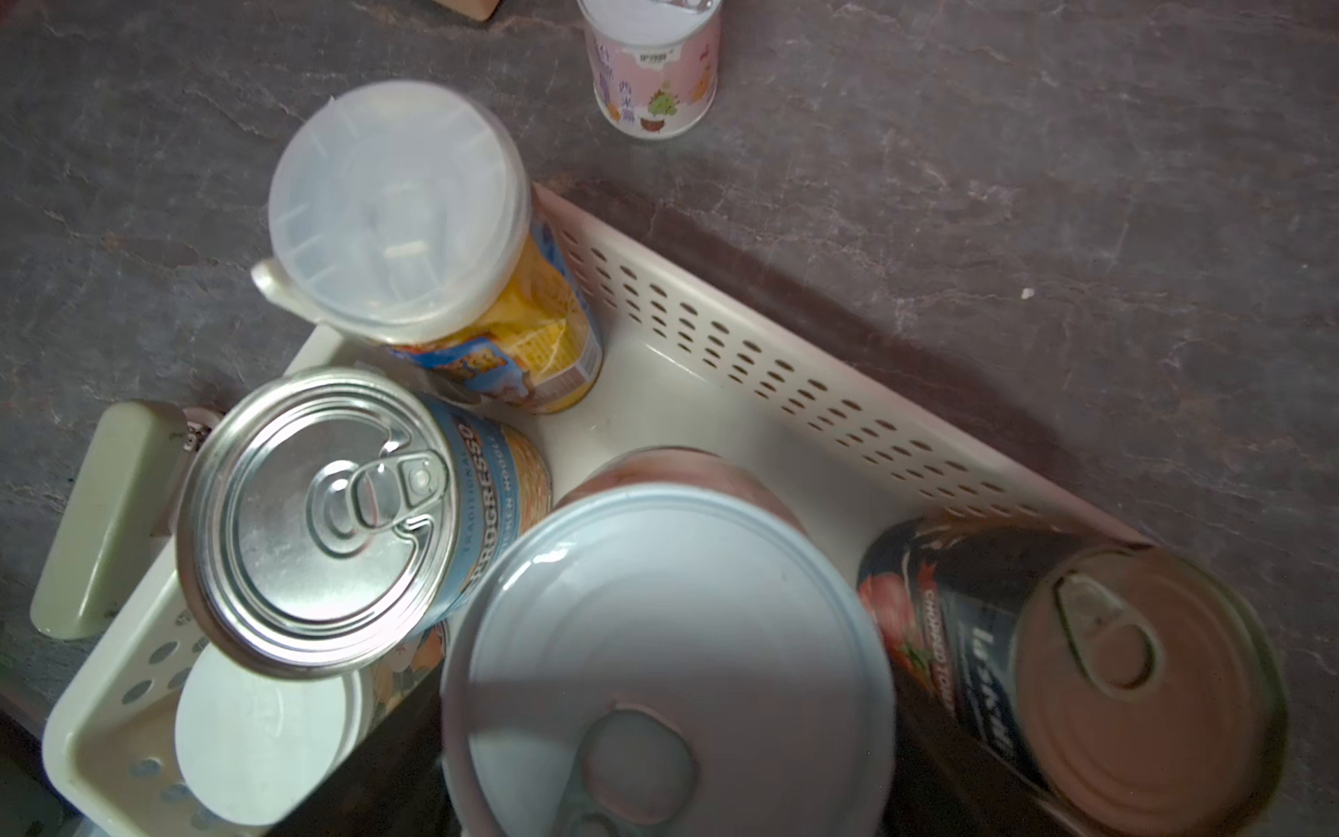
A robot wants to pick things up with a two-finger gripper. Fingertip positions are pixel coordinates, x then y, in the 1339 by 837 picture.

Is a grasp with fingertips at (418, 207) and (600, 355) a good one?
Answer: No

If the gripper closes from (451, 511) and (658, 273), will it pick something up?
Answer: No

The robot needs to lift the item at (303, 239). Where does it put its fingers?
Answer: [[335, 375], [548, 166]]

